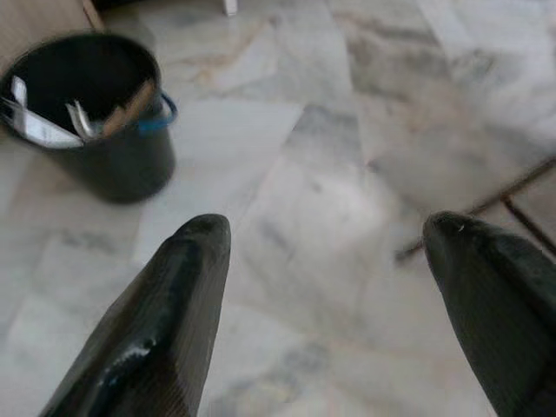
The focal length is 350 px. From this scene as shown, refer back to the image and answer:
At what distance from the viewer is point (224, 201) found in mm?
873

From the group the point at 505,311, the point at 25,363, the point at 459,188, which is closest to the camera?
the point at 505,311

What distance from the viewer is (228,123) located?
3.191ft

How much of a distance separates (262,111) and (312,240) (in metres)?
0.401

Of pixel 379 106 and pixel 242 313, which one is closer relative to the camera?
pixel 242 313

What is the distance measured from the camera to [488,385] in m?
0.073

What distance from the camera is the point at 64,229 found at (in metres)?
0.844

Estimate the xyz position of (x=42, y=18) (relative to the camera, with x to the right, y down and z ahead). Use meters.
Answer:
(-0.459, -0.372, 0.697)

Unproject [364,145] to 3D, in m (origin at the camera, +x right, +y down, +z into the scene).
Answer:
(0.243, -0.164, 0.950)

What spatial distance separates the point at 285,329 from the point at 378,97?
701mm

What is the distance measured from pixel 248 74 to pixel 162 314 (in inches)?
42.64

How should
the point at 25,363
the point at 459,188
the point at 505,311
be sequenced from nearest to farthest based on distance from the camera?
the point at 505,311
the point at 25,363
the point at 459,188

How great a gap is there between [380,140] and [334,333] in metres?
0.522

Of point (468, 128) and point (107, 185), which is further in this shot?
point (468, 128)

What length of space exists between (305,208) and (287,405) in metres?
0.427

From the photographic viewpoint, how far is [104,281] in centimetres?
79.1

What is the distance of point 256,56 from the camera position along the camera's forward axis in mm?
1092

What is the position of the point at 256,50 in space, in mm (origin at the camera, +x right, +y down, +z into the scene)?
(-56, -488, 1101)

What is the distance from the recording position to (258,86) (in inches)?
40.75

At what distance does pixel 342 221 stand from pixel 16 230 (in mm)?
784

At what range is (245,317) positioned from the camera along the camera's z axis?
75.1 centimetres

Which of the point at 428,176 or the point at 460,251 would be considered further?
the point at 428,176

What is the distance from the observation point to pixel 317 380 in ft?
2.301
